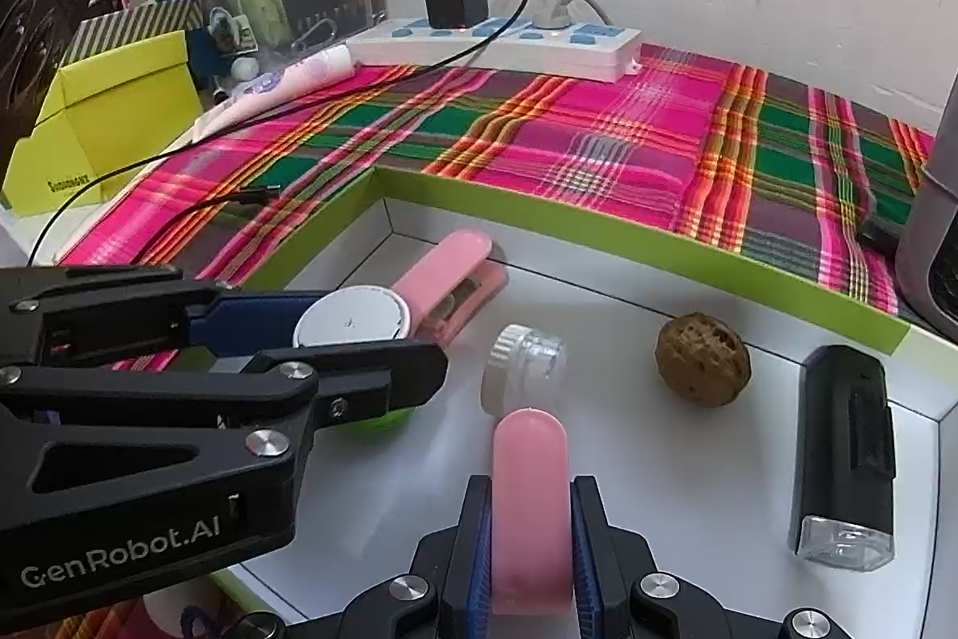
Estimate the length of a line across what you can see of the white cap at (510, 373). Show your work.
Actual size: about 2.0 cm
Endpoints: (484, 367), (560, 386)
Size in the image = sqrt((560 - 484)^2 + (386 - 367)^2) = 78 px
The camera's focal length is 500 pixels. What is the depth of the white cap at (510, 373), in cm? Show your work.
Distance = focal length * actual size / size in the image = 500 * 2.0 / 78 = 12.8 cm
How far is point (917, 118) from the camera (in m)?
0.325
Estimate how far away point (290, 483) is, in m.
0.068
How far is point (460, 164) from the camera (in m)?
0.240
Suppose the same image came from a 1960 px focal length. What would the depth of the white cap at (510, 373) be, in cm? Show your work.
Distance = focal length * actual size / size in the image = 1960 * 2.0 / 78 = 50.3 cm
